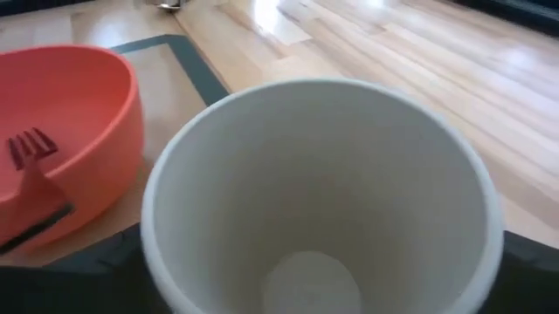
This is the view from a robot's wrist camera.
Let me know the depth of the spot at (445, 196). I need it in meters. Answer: 0.079
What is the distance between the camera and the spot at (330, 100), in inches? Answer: 3.8
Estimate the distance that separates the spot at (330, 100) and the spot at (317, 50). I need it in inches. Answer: 10.8
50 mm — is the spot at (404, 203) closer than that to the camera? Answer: no
